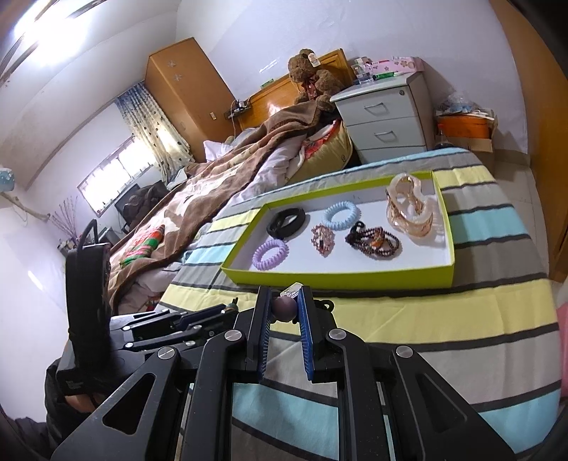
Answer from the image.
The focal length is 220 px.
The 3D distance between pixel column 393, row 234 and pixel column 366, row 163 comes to 37.8 inches.
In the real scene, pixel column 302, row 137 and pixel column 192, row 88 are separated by 65.6 inches, point to point.
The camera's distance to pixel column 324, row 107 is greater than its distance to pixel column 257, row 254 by 25.8 inches.
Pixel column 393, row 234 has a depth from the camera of 8.9 inches.
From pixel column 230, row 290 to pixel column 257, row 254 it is 2.6 inches.
